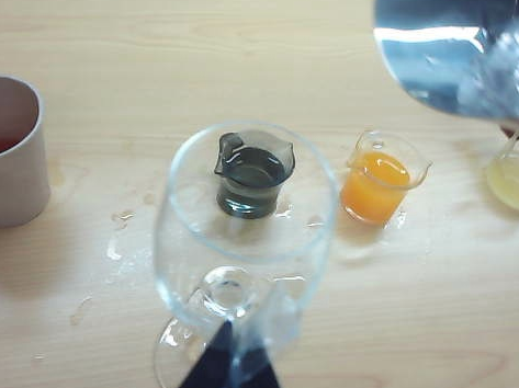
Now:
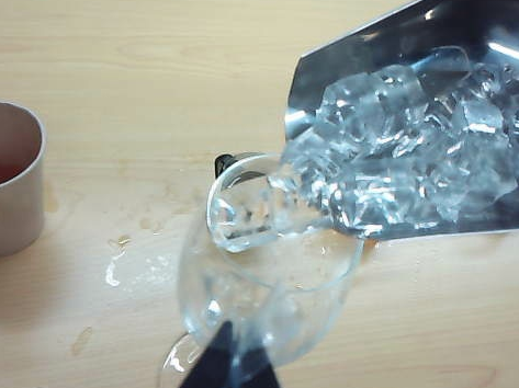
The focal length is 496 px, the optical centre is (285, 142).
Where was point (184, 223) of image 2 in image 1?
[188, 197]
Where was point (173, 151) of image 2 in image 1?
[181, 129]
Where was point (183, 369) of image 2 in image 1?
[177, 346]
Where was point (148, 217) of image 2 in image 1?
[152, 193]
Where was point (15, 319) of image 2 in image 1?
[17, 289]
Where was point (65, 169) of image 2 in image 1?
[72, 144]
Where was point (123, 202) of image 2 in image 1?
[128, 177]
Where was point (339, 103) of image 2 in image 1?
moved
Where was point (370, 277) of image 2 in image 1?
[376, 258]
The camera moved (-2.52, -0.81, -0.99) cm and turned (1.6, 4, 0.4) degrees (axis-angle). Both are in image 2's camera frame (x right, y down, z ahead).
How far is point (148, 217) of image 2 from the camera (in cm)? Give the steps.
Same point in image 1: (152, 193)
Lens distortion: small
With the camera's turn undone = (152, 193) rotated by (-1.6, -4, -0.4) degrees = (114, 209)
Parallax in x = 114 - 148 = -34 px
Pixels from centre = 114 - 285 = -171 px
Depth = (focal length * move right - pixels from centre * move ahead) / parallax = (496 * (-2.52) - (-171) * (-0.99)) / (-34) = (-1249.92 - 169.29) / (-34) = -1419.21 / (-34) = 41.7 cm
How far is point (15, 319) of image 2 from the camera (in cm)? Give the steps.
Same point in image 1: (17, 289)
Lens distortion: small
With the camera's turn undone = (17, 289) rotated by (-1.6, -4, -0.4) degrees = (-31, 313)
Parallax in x = -31 - 15 = -46 px
Pixels from centre = -31 - 285 = -316 px
Depth = (focal length * move right - pixels from centre * move ahead) / parallax = (496 * (-2.52) - (-316) * (-0.99)) / (-46) = (-1249.92 - 312.84) / (-46) = -1562.76 / (-46) = 34.0 cm
